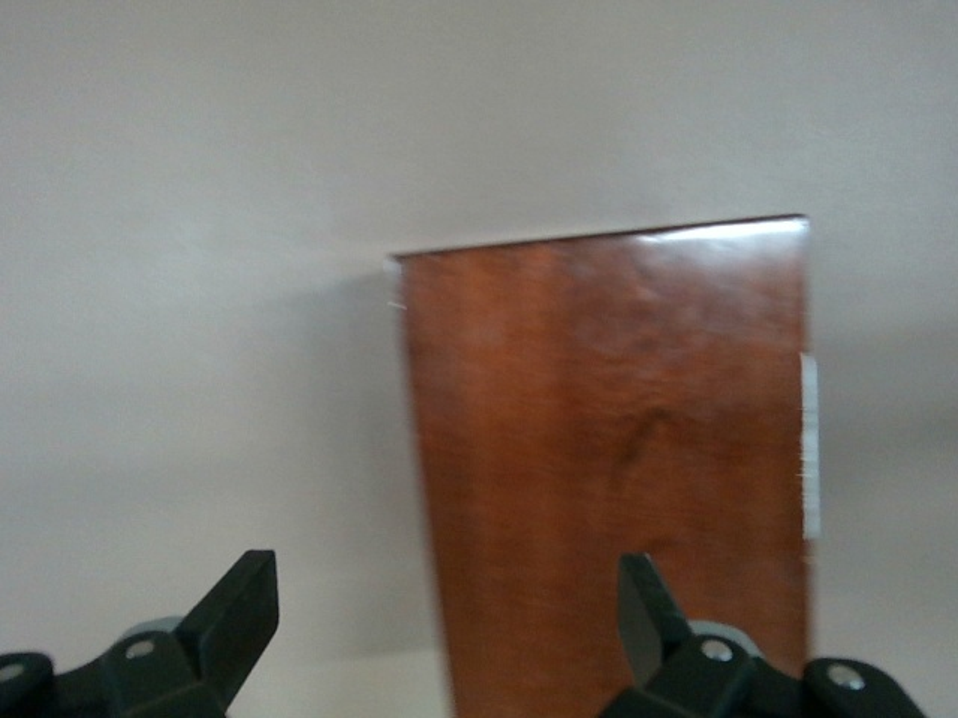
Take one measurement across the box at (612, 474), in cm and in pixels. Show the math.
Physical size ≈ 24.8 cm
Edge pixels: (423, 493), (800, 456)
Apparent size = √((800 − 423)² + (493 − 456)²) = 379 px
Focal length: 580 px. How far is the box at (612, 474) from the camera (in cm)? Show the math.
Depth = focal length × physical size ÷ apparent size = 580 × 24.8 ÷ 379 = 38.0 cm
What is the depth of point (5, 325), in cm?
55.2
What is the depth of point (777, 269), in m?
0.360
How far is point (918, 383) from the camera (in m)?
0.601
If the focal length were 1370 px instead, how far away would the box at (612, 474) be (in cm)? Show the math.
Depth = focal length × physical size ÷ apparent size = 1370 × 24.8 ÷ 379 = 89.6 cm
